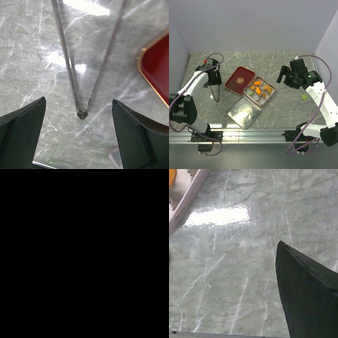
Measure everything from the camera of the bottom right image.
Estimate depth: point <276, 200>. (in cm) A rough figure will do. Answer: 35cm.
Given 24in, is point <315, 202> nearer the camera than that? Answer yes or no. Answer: Yes.
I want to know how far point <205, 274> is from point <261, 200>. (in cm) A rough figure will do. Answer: 12cm.
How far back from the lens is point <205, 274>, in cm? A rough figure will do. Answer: 40cm.
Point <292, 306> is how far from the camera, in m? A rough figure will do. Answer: 0.13m.
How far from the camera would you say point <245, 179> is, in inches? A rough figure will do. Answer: 14in.
